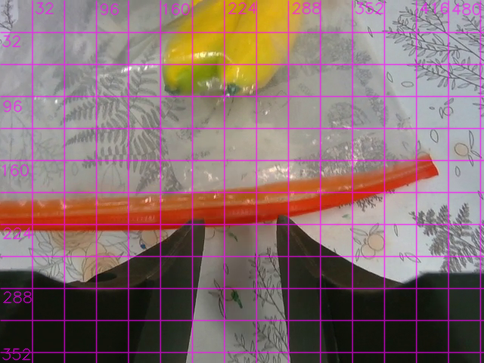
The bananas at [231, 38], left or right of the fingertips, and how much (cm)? From here, 0.5 centimetres left.
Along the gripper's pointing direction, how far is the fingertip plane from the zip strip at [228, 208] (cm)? That'd be 2.1 centimetres.
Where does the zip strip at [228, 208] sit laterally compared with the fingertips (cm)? 0.7 centimetres left, roughly.
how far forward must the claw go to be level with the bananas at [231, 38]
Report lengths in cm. Looks like 7.6 centimetres.
